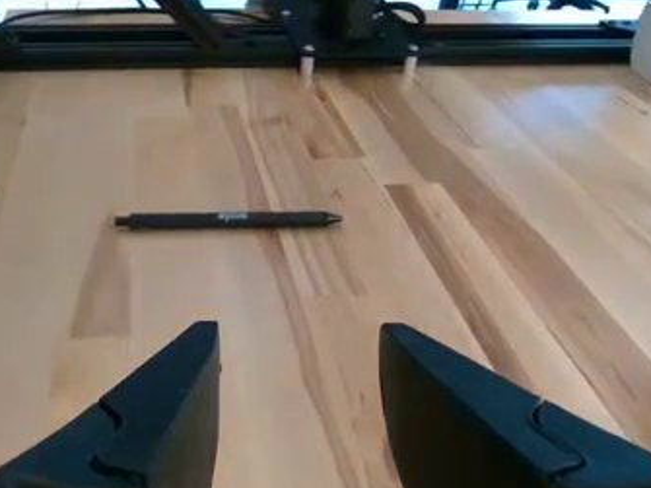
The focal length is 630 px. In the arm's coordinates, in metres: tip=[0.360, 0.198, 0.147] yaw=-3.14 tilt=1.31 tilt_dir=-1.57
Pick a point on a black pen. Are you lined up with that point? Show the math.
Black pen: at (226, 222)
Spot straight below the gripper: below the picture
Gap right in the picture ≈ -0.023 m
Gap up in the picture ≈ 0.259 m
Picture right, in the arm's axes = (cos(yaw), sin(yaw)) = (cos(-3.14), sin(-3.14)) = (-1.000, -0.002)
Picture up, in the arm's axes = (-sin(yaw), cos(yaw)) = (0.002, -1.000)
Move = gap right × picture right + gap up × picture up = -0.023 × (-1.000, -0.002) + 0.259 × (0.002, -1.000) = (0.024, -0.259) m
Goal = tip + move = (0.360, 0.198) + (0.024, -0.259) = (0.384, -0.061) m
Distance to move = √(0.024² + (-0.259)²) = 0.260 m
Lined up (within 0.02 m)? 0.260 ≥ 0.02, so no
